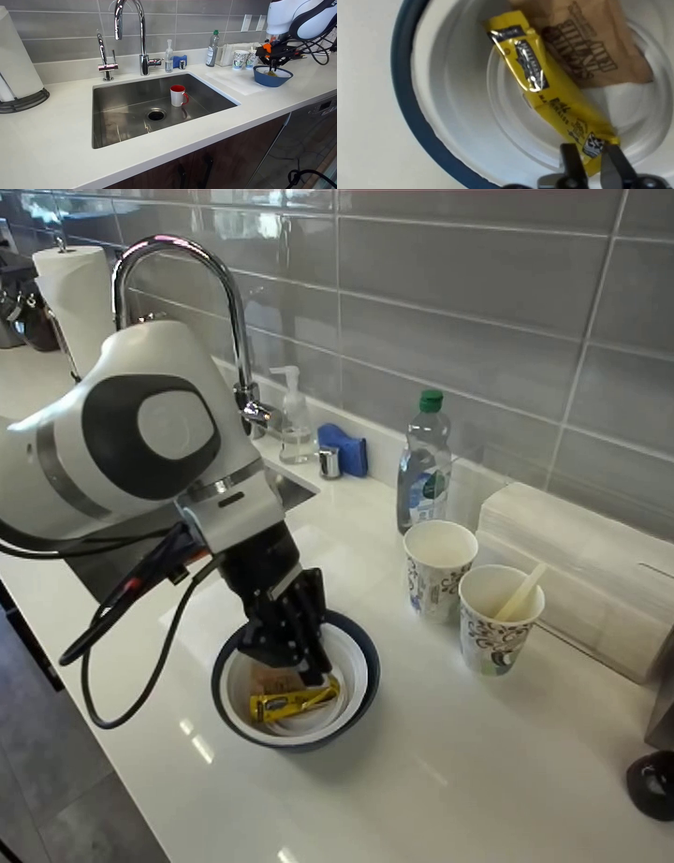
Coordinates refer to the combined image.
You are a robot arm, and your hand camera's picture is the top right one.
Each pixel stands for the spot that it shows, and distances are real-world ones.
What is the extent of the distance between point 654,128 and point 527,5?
0.316ft

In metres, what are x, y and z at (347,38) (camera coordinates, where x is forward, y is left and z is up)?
(0.235, 0.098, 0.035)

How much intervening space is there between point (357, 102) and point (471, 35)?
0.497 ft

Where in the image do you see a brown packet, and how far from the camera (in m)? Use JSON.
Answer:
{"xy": [591, 35], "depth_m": 0.138}

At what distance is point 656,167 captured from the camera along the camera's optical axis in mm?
178

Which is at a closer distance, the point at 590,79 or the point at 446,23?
the point at 446,23

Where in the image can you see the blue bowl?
[403,84]

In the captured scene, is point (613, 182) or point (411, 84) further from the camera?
point (411, 84)

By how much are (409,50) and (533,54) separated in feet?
0.168

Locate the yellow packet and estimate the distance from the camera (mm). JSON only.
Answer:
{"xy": [550, 88], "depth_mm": 158}

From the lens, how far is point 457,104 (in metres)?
0.181

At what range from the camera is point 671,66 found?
0.559 ft

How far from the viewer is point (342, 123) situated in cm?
29.8

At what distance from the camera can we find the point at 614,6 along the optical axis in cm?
12.4

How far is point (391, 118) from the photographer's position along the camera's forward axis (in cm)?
28.0

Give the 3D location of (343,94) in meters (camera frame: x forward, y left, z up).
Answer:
(0.273, 0.118, 0.000)

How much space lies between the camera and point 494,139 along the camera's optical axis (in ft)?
0.643

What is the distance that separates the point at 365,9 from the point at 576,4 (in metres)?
0.139

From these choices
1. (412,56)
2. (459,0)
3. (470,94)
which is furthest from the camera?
(470,94)

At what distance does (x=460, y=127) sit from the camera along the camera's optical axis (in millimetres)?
185
